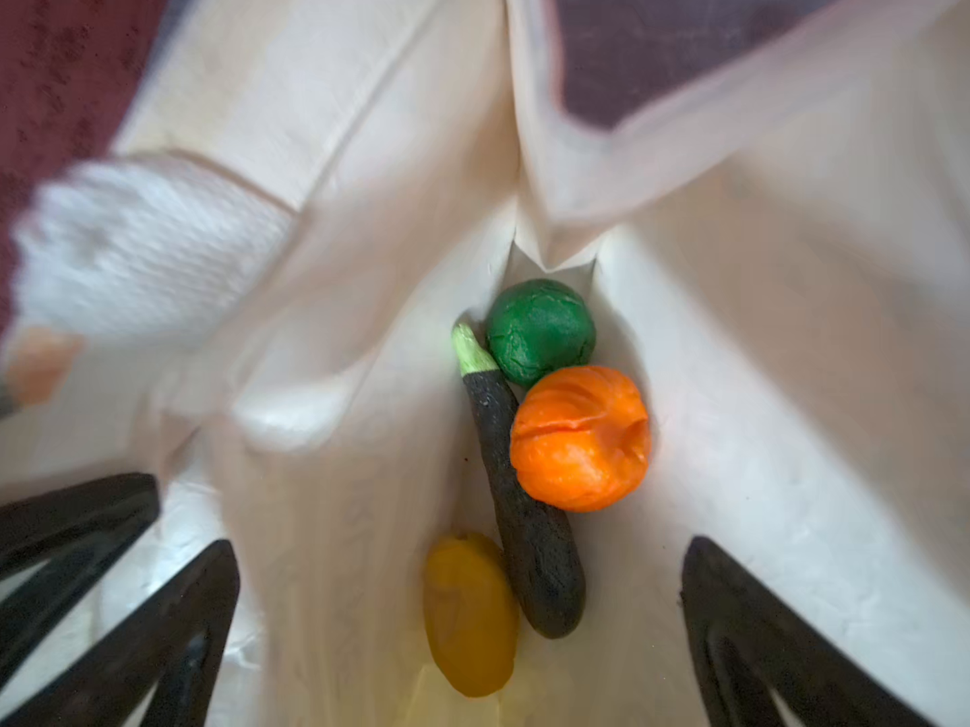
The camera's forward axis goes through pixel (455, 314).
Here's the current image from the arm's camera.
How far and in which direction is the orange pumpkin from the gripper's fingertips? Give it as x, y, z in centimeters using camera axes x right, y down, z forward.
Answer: (6.2, 0.7, 12.3)
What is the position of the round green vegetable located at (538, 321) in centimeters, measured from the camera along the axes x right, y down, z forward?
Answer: (5.1, 0.6, 27.0)
